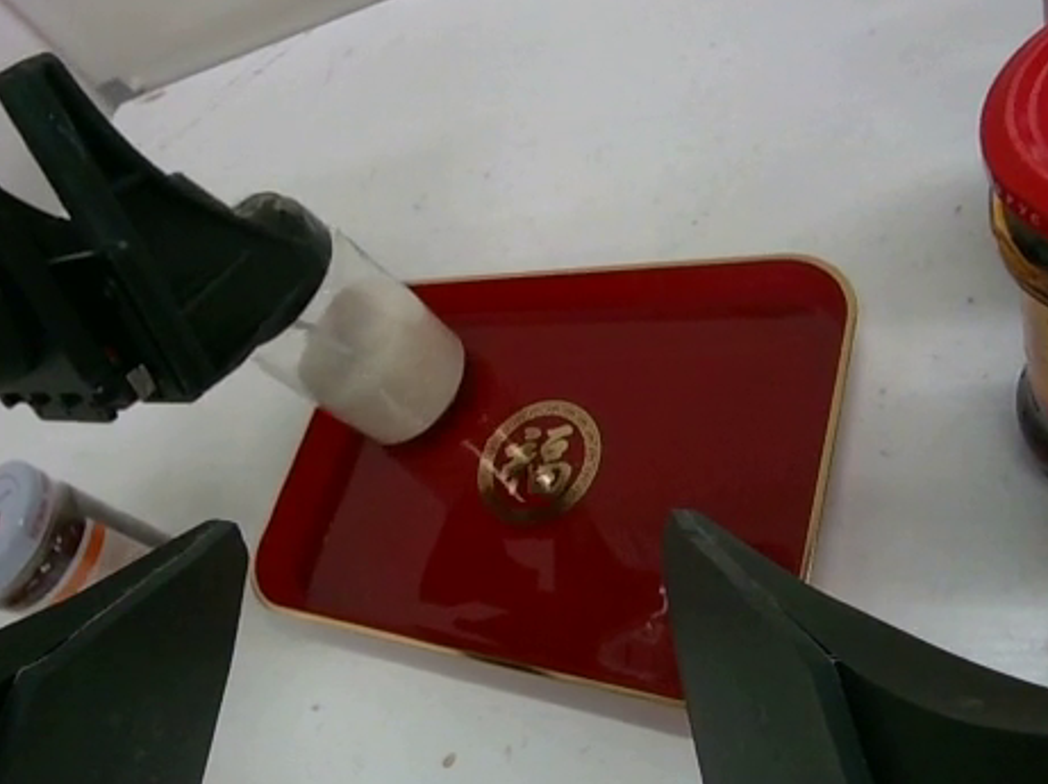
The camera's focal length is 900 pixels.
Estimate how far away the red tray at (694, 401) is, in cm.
36.8
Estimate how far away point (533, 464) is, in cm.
36.4
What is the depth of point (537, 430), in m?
0.371
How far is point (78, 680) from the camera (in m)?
0.089
